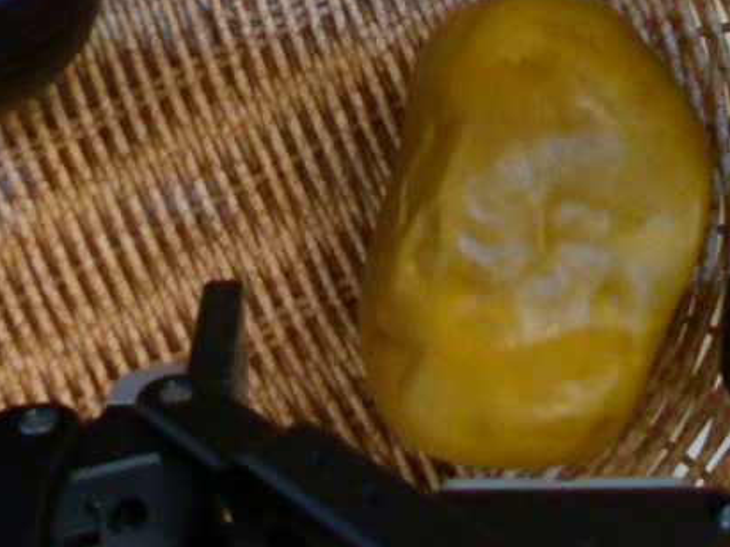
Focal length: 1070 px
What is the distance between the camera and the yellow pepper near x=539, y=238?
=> About 19.1 cm.
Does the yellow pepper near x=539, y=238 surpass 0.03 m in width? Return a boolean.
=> True
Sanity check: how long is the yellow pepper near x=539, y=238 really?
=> About 8.9 cm.
